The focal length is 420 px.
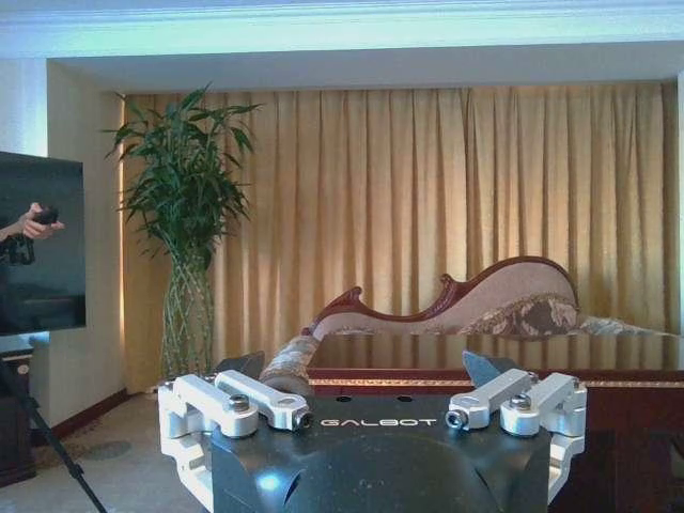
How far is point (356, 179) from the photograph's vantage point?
317.2cm

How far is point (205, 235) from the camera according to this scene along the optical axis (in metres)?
2.529

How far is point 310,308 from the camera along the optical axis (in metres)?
3.191

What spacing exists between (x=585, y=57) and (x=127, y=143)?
3149 millimetres

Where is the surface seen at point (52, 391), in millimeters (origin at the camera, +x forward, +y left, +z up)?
(2483, 1736, -774)

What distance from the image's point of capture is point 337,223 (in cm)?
317.9

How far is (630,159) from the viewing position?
10.220 ft

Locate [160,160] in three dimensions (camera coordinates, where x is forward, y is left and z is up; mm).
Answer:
(2394, 1049, 577)

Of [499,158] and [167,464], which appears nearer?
[167,464]

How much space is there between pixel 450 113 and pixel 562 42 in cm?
92.4

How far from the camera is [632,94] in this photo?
3.117 metres

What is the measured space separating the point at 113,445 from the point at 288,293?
1457 millimetres

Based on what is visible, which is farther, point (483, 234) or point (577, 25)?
point (483, 234)

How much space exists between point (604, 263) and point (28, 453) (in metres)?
3.821

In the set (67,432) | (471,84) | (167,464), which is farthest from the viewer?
(471,84)

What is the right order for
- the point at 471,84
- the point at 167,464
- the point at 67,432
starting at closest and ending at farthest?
1. the point at 167,464
2. the point at 67,432
3. the point at 471,84

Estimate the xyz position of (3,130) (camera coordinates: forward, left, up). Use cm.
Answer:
(245.2, 200.1, 76.9)

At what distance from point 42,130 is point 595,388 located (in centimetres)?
297.7

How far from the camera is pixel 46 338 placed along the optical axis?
244.8 centimetres

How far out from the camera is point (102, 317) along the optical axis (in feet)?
9.686

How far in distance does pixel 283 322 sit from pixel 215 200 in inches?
44.47

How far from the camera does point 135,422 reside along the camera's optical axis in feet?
9.021

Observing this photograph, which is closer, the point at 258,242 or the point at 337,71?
the point at 337,71
